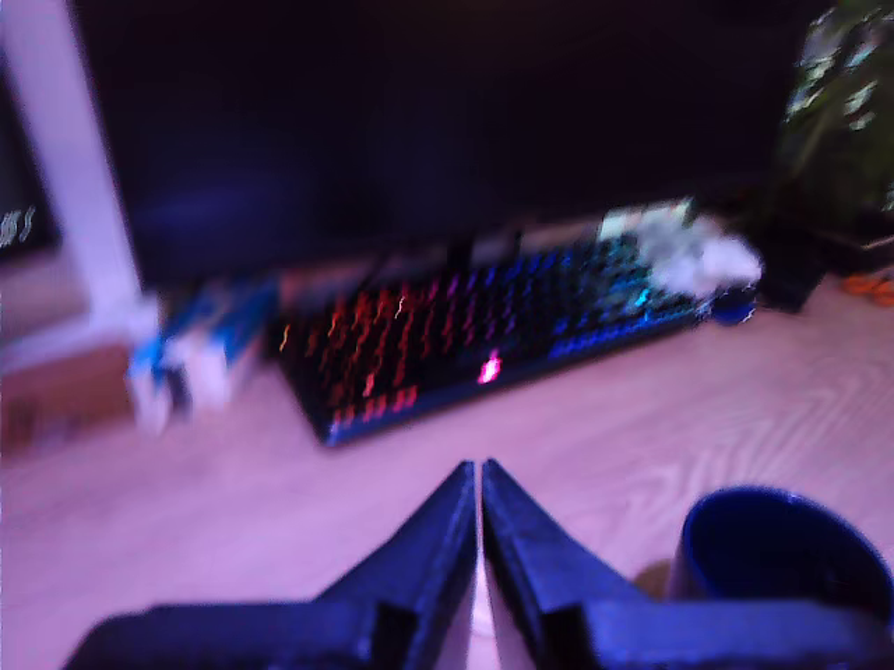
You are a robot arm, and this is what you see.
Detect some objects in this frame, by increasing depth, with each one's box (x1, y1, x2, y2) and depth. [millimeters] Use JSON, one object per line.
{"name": "dark blue mug", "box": [666, 487, 894, 627], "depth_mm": 310}
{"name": "black monitor", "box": [74, 0, 820, 286], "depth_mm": 370}
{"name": "black monitor", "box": [0, 45, 59, 264], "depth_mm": 395}
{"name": "black backlit keyboard", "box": [271, 236, 700, 444], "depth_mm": 467}
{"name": "green plant", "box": [771, 0, 894, 228], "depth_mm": 614}
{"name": "white fluffy object", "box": [636, 212, 761, 299], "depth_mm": 623}

